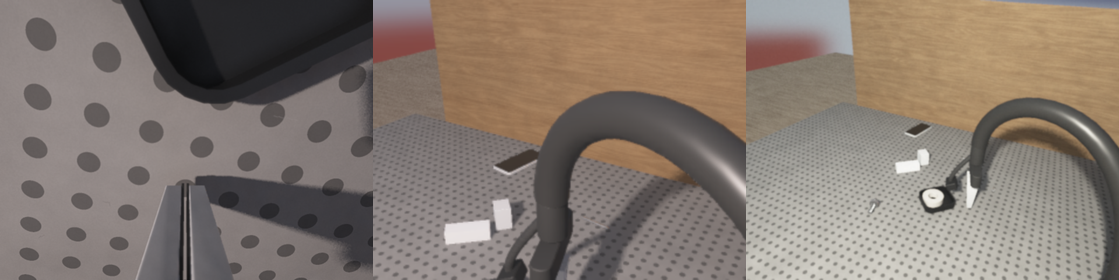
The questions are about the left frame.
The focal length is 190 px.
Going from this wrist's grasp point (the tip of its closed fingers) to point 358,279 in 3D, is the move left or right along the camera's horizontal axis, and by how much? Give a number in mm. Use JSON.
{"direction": "right", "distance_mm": 115}

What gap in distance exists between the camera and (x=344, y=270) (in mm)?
126

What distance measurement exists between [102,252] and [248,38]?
5.27 inches

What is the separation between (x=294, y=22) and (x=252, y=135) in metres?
0.045

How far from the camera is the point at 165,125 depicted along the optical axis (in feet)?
0.282

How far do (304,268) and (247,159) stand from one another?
0.298ft

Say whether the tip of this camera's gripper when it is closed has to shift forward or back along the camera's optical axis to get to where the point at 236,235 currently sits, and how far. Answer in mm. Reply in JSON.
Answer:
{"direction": "forward", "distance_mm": 25}

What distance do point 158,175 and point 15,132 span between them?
6.6 cm

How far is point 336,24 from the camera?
70mm

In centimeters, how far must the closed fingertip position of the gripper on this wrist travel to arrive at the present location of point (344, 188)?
8.3

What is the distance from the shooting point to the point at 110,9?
6.9 centimetres

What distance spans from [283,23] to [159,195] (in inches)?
3.57

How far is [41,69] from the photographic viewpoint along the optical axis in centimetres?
7.6

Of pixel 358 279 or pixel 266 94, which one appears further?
pixel 358 279

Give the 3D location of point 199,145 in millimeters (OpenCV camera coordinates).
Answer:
(6, 3, 90)

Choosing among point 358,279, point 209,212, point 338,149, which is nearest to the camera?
point 209,212

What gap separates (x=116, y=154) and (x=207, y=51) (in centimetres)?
5.9

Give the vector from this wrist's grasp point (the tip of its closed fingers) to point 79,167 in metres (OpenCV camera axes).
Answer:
(-0.051, -0.012, 0.006)

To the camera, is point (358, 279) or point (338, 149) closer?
point (338, 149)

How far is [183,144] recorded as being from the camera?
0.090 metres

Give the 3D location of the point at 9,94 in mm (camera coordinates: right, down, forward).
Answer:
(-72, -18, 80)

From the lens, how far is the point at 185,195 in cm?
10.1

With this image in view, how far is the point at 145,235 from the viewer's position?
0.111 meters

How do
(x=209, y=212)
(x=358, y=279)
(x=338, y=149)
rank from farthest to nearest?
(x=358, y=279), (x=338, y=149), (x=209, y=212)

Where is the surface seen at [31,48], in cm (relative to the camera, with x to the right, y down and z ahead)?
(-5.8, -3.4, 7.3)

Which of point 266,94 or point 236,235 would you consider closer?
point 266,94

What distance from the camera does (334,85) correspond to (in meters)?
0.081
